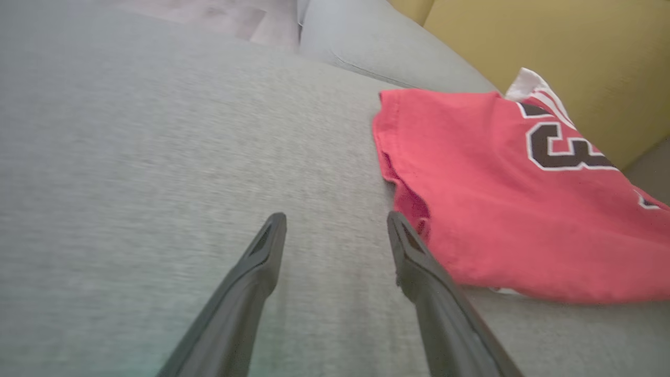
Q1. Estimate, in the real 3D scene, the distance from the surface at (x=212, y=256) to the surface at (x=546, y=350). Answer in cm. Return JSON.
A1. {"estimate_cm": 16.6}

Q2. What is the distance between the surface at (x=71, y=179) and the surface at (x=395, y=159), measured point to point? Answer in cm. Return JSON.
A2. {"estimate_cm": 17.2}

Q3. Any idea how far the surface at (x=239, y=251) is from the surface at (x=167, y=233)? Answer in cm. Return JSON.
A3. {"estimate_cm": 2.9}

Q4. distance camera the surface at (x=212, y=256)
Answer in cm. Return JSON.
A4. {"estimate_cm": 10.2}

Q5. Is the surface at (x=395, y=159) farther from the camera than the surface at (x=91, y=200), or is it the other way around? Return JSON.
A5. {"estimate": "surface at (x=395, y=159)"}

